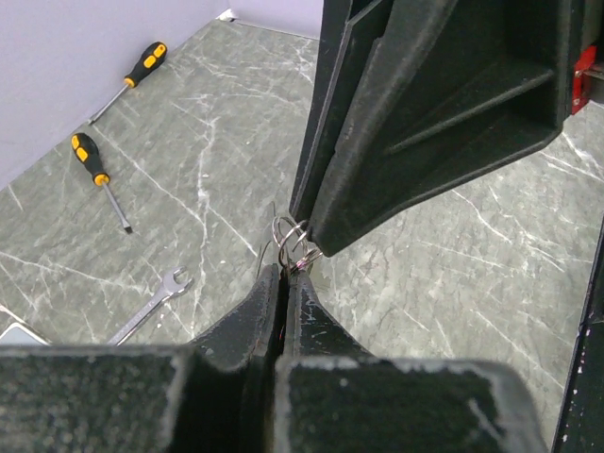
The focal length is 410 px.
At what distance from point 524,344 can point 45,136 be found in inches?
26.44

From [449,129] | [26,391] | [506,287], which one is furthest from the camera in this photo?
[506,287]

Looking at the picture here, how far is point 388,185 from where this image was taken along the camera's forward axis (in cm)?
11.9

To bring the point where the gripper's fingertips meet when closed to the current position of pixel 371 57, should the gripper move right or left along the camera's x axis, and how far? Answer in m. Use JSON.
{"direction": "right", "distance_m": 0.023}

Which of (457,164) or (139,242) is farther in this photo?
(139,242)

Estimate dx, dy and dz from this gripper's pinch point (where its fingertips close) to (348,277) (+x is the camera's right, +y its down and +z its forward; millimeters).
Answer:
(54, 36, 278)

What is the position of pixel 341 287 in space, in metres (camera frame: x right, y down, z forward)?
(0.041, 0.063, 0.421)

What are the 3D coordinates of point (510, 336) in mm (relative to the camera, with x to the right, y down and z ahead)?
(193, 102, 373)

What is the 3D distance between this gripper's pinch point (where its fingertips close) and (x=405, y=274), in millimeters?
296

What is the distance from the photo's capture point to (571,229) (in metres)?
0.43

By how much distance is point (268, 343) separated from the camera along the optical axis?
83 mm

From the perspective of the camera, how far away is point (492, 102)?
0.354 feet

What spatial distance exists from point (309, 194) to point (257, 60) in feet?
2.05

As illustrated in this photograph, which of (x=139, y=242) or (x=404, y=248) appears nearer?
(x=404, y=248)

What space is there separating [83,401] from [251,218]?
45.9 centimetres

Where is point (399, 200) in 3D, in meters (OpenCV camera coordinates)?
(0.030, -0.008, 0.126)

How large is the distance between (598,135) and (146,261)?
576 millimetres

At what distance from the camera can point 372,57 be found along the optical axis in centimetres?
11.0

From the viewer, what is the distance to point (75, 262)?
0.48 meters

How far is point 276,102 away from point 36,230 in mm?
368

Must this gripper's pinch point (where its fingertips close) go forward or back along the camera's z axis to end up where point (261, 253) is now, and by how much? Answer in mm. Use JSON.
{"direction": "forward", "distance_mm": 307}

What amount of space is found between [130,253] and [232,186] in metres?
0.15

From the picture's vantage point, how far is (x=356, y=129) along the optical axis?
0.11m

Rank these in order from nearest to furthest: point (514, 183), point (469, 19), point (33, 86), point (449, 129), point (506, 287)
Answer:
point (469, 19) → point (449, 129) → point (506, 287) → point (514, 183) → point (33, 86)

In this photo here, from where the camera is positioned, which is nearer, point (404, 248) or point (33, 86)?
point (404, 248)

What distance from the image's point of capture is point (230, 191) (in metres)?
0.52

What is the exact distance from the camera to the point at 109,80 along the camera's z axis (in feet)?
2.16
